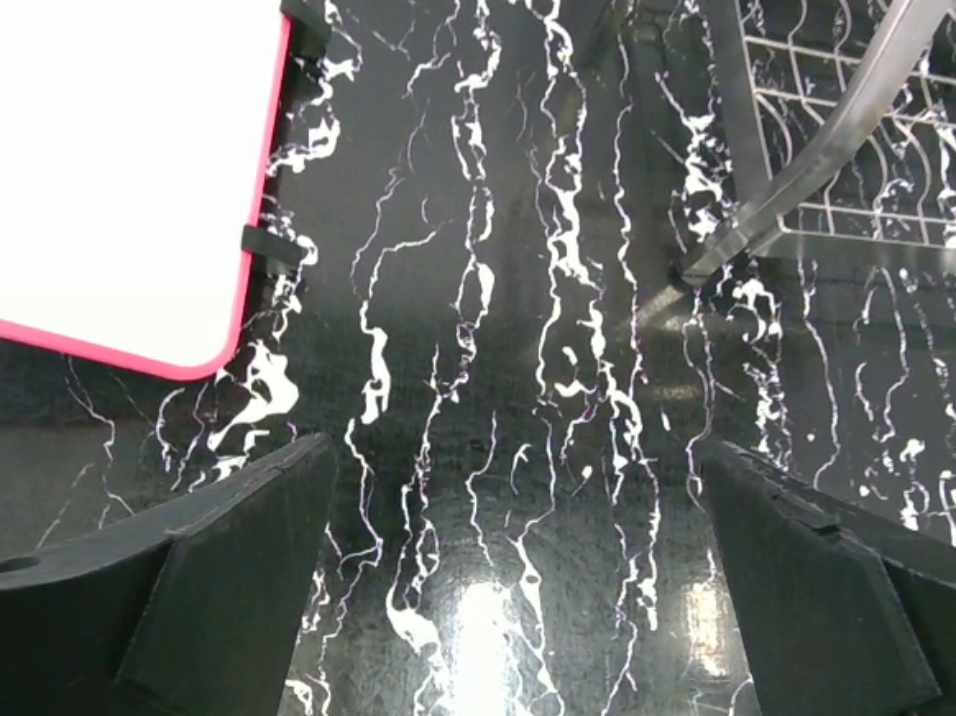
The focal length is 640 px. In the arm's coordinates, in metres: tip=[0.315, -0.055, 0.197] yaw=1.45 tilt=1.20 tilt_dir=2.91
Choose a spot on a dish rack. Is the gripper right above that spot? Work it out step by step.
Dish rack: at (889, 100)
Going straight down, the gripper lands at: (419, 530)
Error right in the picture ≈ 0.168 m
Error up in the picture ≈ 0.168 m
Picture right, in the arm's axes = (cos(yaw), sin(yaw)) = (cos(1.45), sin(1.45)) = (0.121, 0.993)
Picture up, in the arm's axes = (-sin(yaw), cos(yaw)) = (-0.993, 0.121)
Move = error right * picture right + error up * picture up = 0.168 * (0.121, 0.993) + 0.168 * (-0.993, 0.121) = (-0.146, 0.187) m
New position = tip + move = (0.315, -0.055) + (-0.146, 0.187) = (0.169, 0.132) m
Length of the move = sqrt((-0.146)^2 + 0.187^2) = 0.237 m
Lined up (within 0.02 m)? 0.237 >= 0.02, so no
